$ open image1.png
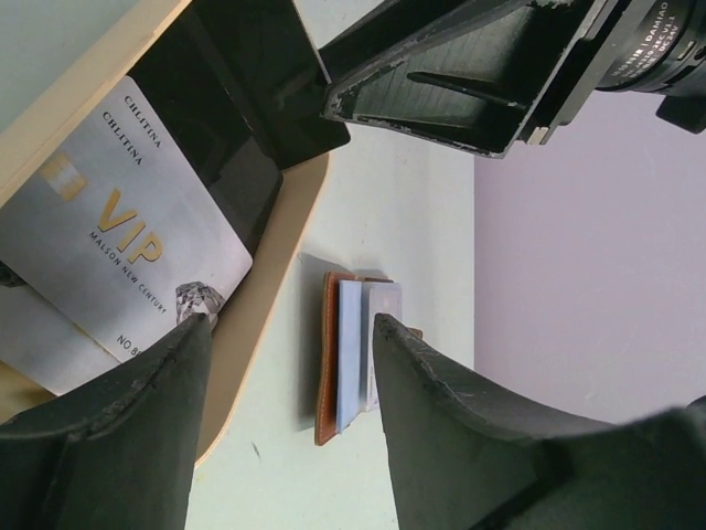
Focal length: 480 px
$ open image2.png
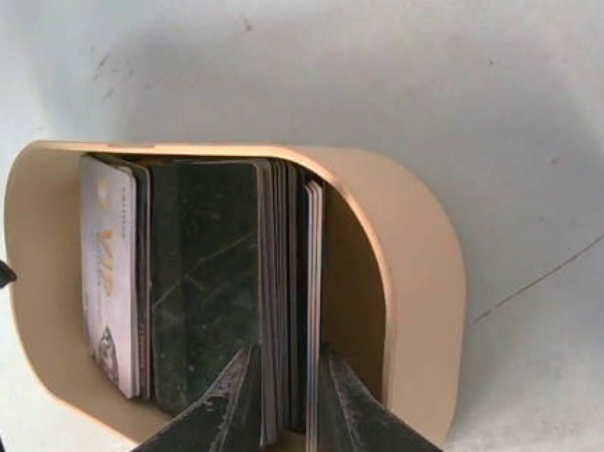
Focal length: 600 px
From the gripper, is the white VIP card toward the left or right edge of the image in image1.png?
left
